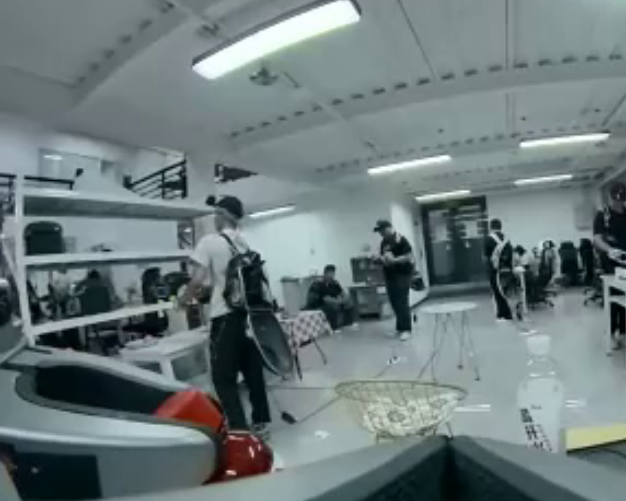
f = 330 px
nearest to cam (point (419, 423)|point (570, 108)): Point (419, 423)
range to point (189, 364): 3.62 metres
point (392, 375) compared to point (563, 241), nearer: Point (392, 375)
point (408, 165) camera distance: 4.53 metres
